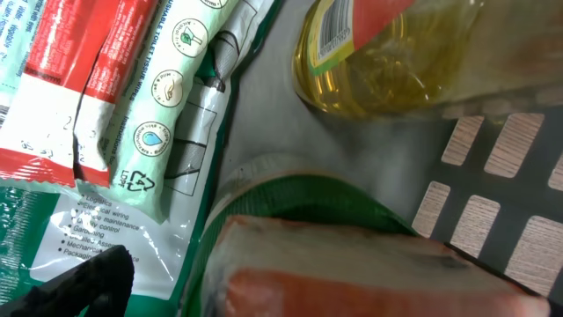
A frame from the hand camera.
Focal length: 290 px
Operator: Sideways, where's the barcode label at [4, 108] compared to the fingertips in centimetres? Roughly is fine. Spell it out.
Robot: left: eight centimetres
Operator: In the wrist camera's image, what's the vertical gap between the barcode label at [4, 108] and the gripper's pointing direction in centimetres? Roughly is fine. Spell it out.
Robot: up: five centimetres
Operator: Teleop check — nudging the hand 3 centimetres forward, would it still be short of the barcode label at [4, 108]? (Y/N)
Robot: N
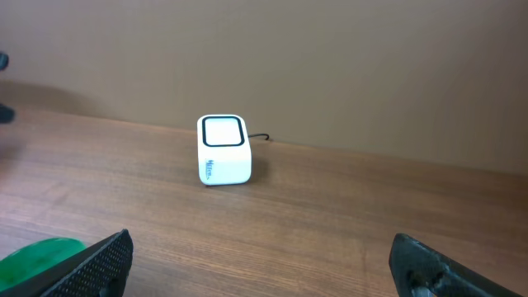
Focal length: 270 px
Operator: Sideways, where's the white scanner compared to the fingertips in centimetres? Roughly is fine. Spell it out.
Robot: left: six centimetres
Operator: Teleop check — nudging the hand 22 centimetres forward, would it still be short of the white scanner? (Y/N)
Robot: Y
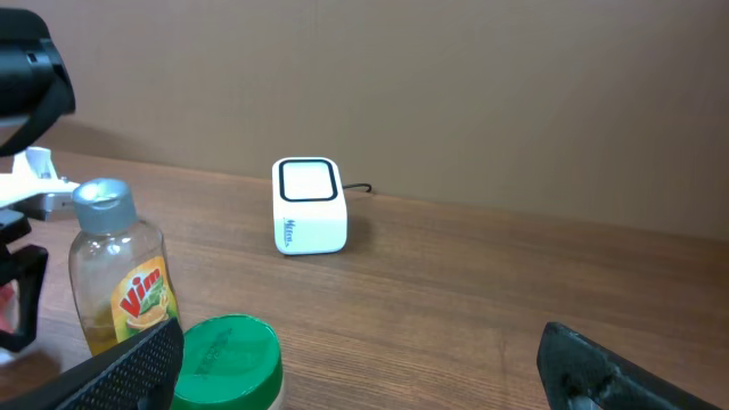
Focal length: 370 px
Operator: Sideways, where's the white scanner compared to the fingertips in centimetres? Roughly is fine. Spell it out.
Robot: left: six centimetres
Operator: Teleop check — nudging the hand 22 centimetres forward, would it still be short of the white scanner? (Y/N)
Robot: Y
